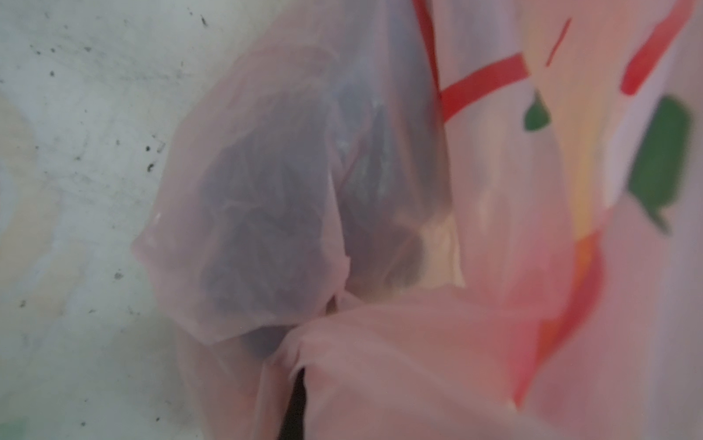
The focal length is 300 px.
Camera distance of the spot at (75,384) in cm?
9.1 centimetres.
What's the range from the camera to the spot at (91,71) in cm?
Roughly 9.0 centimetres from the viewpoint.
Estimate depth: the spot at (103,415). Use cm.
Close to 9.5 centimetres.
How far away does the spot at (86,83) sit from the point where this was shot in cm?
8.9 centimetres, roughly.
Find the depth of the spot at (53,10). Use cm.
8.5 centimetres from the camera.
